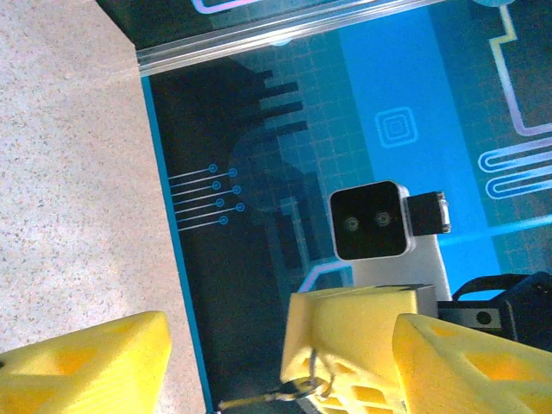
Checking point (305,178) against point (310,395), the one with less depth is point (310,395).
Checking point (354,184) against point (84,310), the farther from the camera turns out to be point (354,184).
The camera is separated from point (155,145) by 67.5cm.
Measured point to point, point (155,145) and point (462,62) are 64.8cm apart.
Looking at point (462,62) and point (21,234), the camera sits closer to point (21,234).
